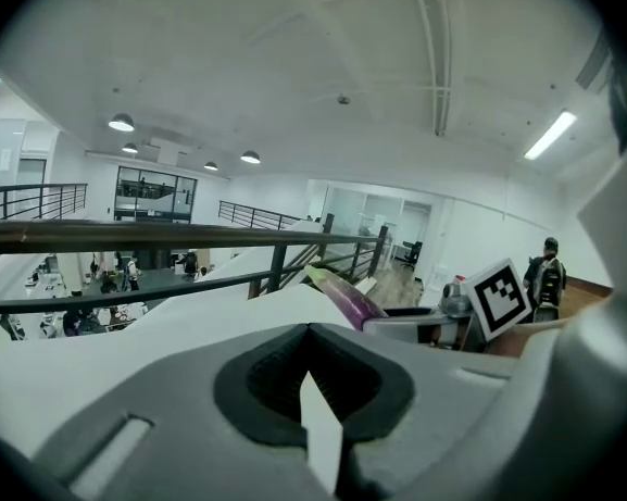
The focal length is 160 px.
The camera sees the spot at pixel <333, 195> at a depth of 641 centimetres.
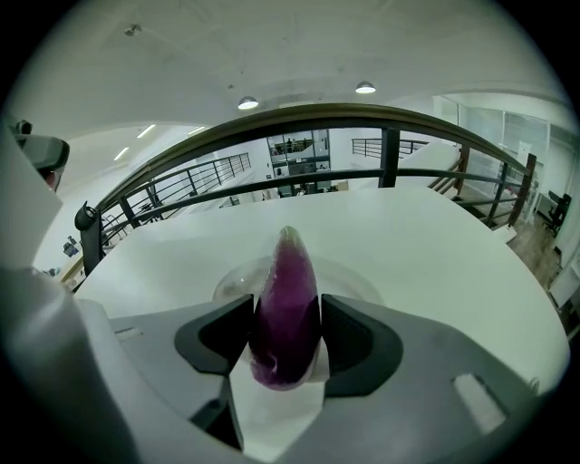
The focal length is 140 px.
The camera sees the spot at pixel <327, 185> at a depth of 875 centimetres.
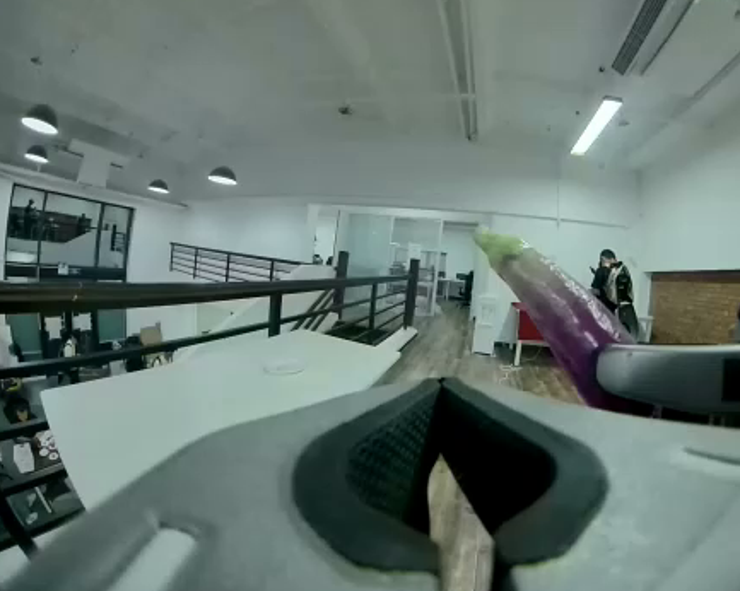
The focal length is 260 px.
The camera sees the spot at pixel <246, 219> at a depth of 645 centimetres.
